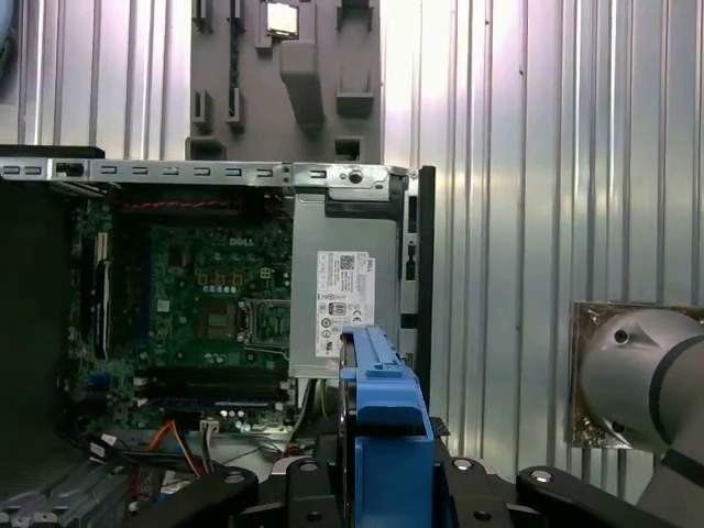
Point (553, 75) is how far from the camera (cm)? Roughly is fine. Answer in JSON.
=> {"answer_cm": 49}
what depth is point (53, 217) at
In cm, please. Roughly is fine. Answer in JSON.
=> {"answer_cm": 43}
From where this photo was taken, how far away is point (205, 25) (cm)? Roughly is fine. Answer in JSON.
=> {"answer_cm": 48}
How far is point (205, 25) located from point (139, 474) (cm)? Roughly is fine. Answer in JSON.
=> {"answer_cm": 47}
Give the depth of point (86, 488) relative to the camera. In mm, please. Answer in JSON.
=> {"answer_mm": 365}
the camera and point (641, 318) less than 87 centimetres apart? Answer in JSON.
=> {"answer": true}
